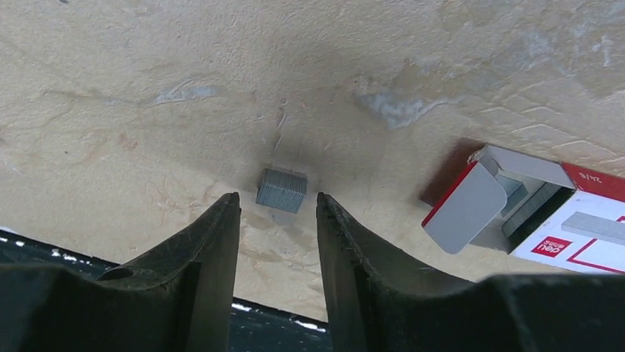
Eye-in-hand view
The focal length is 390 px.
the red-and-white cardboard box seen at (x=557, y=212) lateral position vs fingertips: Right 10 cm
